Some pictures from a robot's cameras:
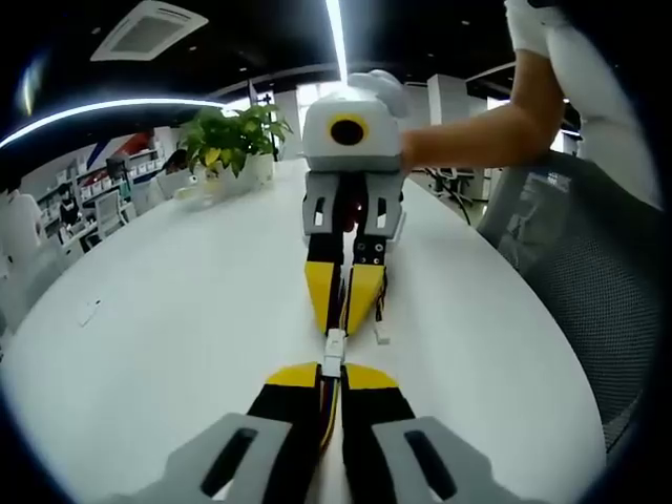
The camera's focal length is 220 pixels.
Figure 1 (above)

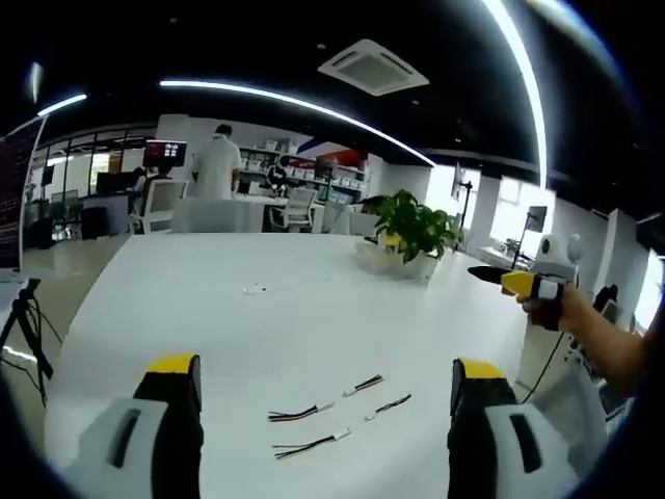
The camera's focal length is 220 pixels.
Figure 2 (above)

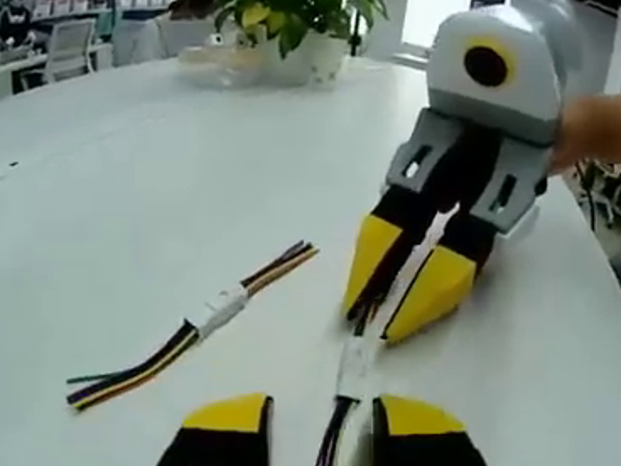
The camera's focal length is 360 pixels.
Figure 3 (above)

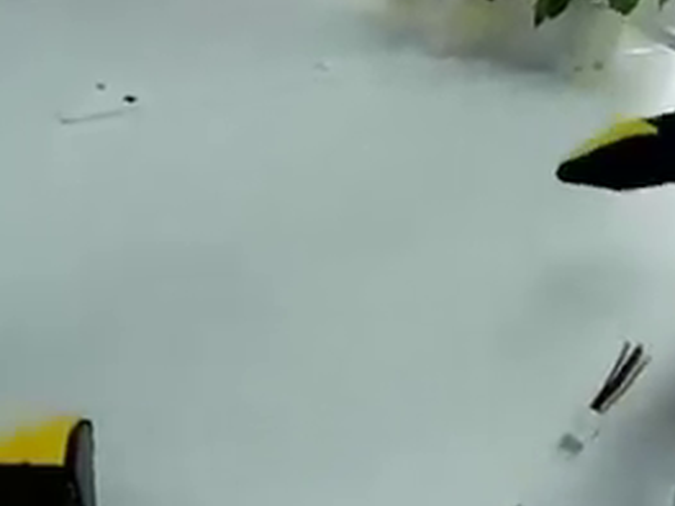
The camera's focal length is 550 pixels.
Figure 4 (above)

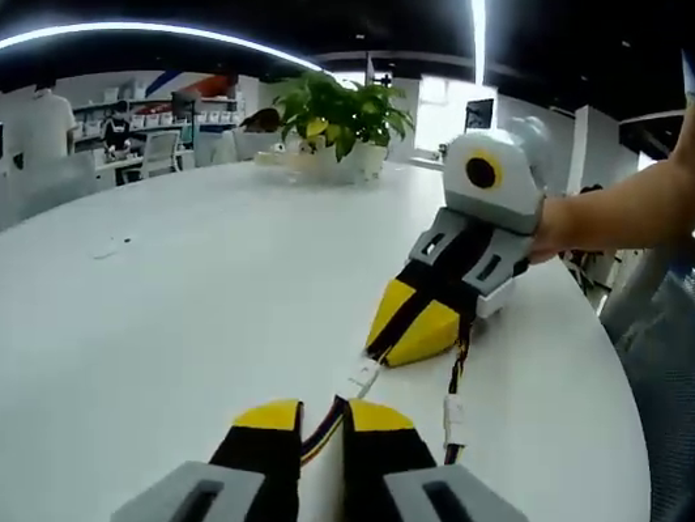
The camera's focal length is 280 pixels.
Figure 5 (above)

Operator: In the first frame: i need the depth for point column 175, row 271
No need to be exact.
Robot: 26 cm.
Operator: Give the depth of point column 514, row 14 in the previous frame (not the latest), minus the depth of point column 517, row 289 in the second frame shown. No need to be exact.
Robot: 44 cm.
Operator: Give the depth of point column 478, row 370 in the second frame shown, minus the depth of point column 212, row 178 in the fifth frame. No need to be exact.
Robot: -65 cm.
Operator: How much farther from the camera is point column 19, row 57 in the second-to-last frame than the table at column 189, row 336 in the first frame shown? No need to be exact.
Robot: 25 cm.
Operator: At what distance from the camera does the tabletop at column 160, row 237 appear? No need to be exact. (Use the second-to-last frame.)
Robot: 25 cm.
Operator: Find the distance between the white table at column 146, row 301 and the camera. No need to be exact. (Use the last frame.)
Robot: 18 cm.
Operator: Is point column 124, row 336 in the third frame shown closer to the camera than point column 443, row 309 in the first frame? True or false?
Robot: True.
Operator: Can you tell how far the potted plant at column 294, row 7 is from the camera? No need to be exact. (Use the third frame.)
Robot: 58 cm.
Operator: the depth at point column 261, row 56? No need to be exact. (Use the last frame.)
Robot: 465 cm.
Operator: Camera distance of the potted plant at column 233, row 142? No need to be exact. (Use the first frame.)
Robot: 53 cm.
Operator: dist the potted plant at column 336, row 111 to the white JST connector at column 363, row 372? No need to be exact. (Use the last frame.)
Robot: 62 cm.
